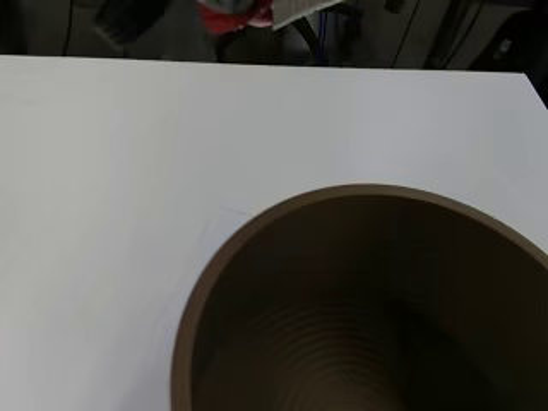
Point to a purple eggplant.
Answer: Purple eggplant not visible
Tell me the distance from the viewpoint to the spot at pixel (134, 238). In millimetres, please. Number only.
Answer: 433
